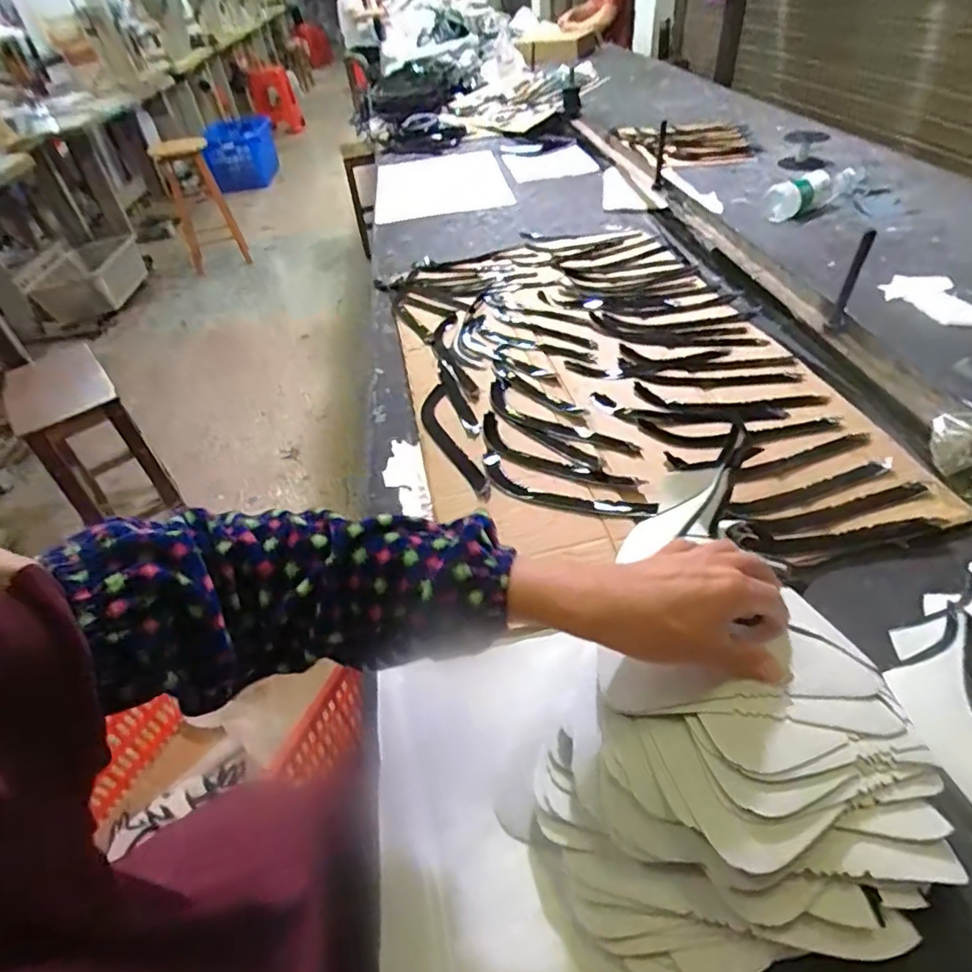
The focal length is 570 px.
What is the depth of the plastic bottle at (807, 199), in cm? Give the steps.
Endpoints: (765, 210), (861, 176)
True size ≈ 20.3 cm
Size in pixels = √((861 - 765)² + (210 - 176)²) = 102 px
Depth = focal length · true size / size in pixels = 570 · 20.3 / 102 = 113.4 cm
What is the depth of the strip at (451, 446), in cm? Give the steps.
Endpoints: (432, 389), (484, 503)
True size ≈ 14.8 cm
Size in pixels = √((484 - 432)² + (503 - 389)²) = 125 px
Depth = focal length · true size / size in pixels = 570 · 14.8 / 125 = 67.5 cm
